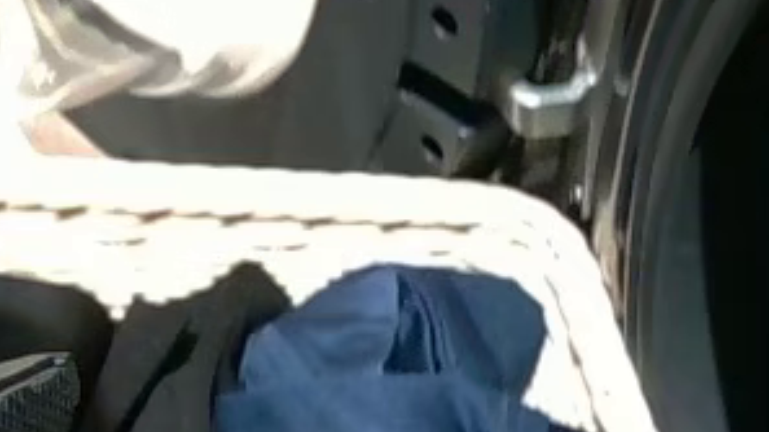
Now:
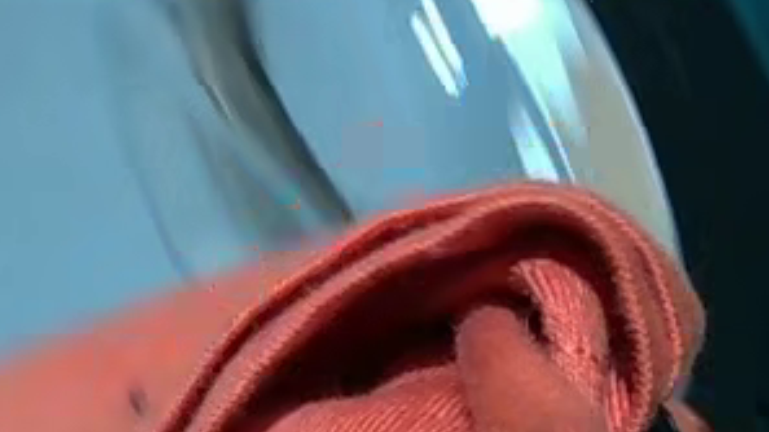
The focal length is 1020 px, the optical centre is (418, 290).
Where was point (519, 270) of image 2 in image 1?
moved
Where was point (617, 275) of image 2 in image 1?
moved
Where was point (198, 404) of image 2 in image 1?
moved
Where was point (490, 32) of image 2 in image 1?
out of view
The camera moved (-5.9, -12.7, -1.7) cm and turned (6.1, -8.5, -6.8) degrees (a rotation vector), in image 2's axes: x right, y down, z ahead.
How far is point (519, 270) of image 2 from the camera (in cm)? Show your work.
Same point in image 1: it moved, so can't triangulate
Depth by eye ~ 9.4 cm
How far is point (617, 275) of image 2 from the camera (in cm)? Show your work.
Same point in image 1: it moved, so can't triangulate
Depth by eye ~ 9.1 cm
